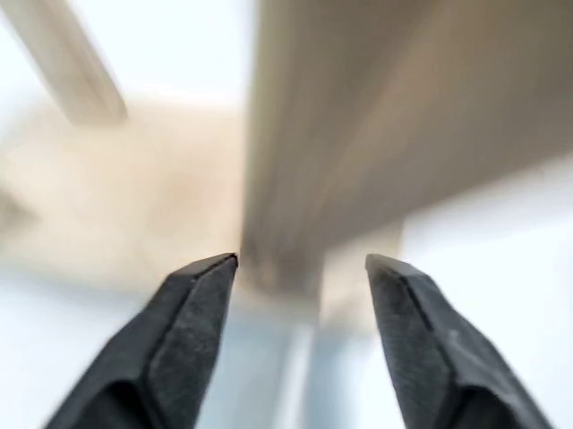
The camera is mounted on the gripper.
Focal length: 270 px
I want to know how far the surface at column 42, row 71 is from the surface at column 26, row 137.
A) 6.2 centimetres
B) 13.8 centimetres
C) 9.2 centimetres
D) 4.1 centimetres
D
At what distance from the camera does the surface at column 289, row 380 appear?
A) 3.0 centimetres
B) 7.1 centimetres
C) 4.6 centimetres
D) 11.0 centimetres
D
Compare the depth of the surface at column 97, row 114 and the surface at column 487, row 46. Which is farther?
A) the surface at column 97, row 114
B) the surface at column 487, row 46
A
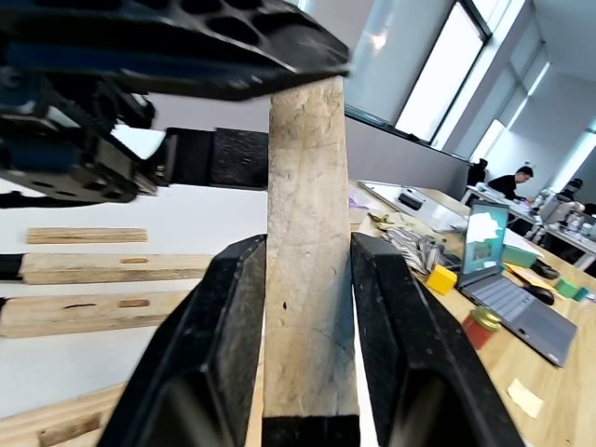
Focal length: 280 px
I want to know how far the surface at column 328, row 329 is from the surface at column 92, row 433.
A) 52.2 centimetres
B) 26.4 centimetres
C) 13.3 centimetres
B
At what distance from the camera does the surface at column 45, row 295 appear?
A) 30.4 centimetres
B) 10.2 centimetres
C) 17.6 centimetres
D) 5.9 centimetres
A
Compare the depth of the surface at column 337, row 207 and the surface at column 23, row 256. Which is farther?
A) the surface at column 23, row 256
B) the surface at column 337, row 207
A
